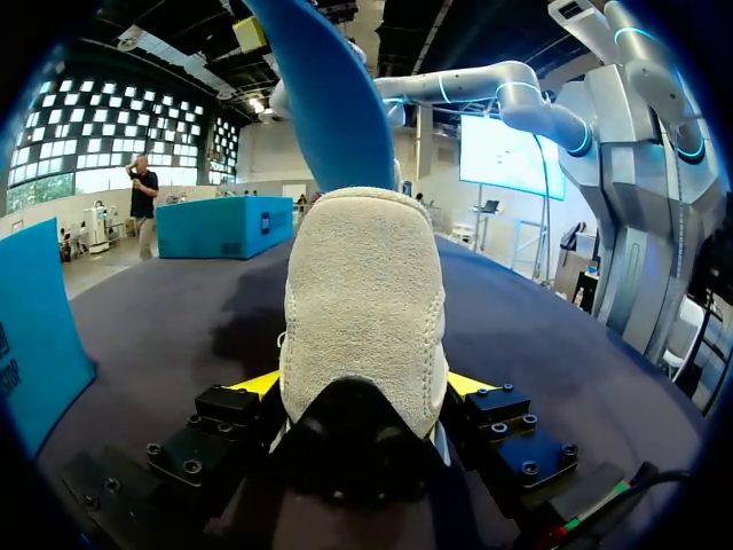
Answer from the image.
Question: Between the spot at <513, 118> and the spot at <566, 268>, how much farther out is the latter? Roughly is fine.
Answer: Approx. 71 inches.

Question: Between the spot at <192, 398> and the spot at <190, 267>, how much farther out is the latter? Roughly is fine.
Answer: Approx. 11 inches.

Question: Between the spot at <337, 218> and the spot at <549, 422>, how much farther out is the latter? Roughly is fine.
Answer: Approx. 1 inch.

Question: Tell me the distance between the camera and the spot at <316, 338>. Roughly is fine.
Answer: Approx. 3 inches.

